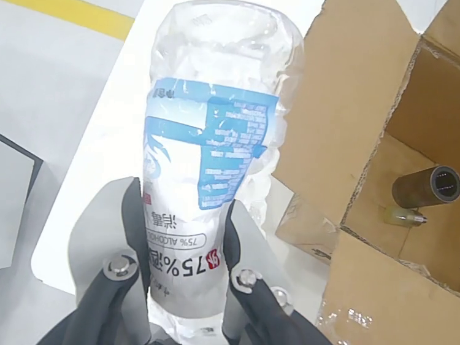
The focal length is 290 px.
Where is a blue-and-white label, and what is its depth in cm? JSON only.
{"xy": [227, 121], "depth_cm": 9.0}
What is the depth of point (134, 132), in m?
0.424
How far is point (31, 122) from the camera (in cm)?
102.1
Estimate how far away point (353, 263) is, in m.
0.248
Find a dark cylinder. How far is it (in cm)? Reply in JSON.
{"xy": [434, 186], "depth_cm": 37.2}
